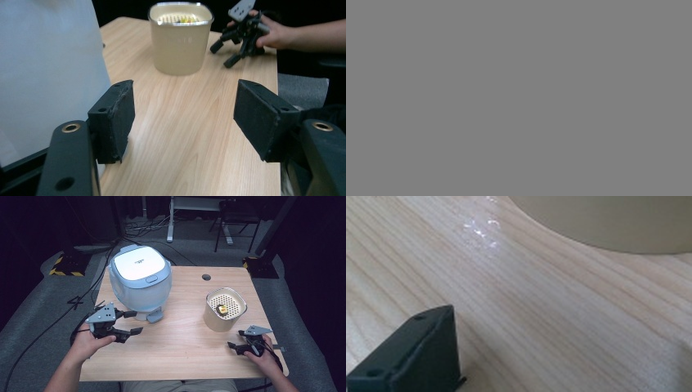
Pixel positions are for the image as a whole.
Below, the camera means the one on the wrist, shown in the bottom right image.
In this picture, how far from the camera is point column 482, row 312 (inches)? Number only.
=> 4.5
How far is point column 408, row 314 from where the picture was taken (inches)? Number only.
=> 4.6
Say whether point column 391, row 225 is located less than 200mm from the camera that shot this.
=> Yes.
